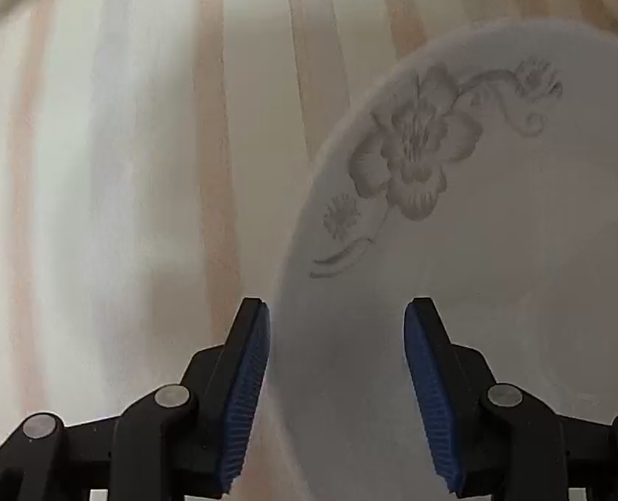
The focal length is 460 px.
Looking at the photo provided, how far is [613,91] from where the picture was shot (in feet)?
0.46

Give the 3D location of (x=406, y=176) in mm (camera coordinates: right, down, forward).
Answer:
(31, -23, 139)

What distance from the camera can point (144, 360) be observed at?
155 mm

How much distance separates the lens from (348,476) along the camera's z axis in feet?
0.41

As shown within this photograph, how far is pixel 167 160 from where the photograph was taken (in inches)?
6.38

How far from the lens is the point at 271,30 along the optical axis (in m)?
0.17

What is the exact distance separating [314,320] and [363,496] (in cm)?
5.8

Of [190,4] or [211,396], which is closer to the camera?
[211,396]

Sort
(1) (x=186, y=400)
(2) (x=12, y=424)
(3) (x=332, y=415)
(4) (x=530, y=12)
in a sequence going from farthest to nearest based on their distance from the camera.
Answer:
(4) (x=530, y=12) > (2) (x=12, y=424) > (3) (x=332, y=415) > (1) (x=186, y=400)

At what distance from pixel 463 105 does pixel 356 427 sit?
0.11 m

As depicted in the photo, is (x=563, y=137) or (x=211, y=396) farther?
(x=563, y=137)

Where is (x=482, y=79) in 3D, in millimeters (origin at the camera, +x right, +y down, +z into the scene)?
(59, -57, 138)

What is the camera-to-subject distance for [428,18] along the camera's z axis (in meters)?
0.17

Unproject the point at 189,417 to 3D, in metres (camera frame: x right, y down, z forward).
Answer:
(-0.022, 0.030, 0.076)

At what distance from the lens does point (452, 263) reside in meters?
0.15

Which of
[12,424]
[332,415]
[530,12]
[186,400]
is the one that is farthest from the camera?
[530,12]

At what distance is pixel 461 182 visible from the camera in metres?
0.14

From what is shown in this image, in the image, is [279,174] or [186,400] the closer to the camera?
[186,400]

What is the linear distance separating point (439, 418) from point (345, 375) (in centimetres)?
5.5

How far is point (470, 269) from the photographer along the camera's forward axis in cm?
14.7

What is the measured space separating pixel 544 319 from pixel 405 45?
0.12 m

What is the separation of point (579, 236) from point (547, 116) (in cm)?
4.7

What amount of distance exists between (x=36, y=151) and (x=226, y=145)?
0.276 ft
